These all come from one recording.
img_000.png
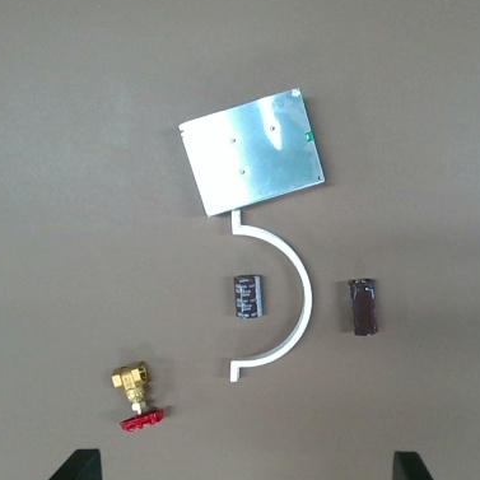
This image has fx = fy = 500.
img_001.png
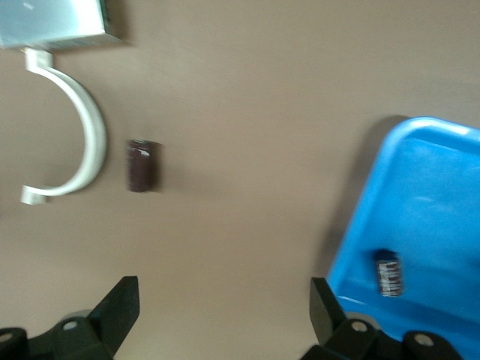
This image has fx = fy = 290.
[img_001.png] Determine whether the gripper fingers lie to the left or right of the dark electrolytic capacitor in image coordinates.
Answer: Left
